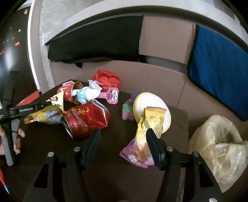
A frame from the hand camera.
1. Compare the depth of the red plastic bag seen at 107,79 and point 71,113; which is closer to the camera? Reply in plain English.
The nearer one is point 71,113.
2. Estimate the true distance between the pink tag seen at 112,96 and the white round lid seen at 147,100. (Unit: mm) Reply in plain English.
116 mm
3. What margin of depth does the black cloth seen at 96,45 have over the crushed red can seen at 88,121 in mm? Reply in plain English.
Just about 101 mm.
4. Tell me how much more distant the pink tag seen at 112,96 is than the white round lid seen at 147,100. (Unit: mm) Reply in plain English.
Looks like 68 mm.
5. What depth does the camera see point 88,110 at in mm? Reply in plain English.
Roughly 200 mm.
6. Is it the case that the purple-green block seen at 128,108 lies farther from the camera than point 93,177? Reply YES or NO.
YES.
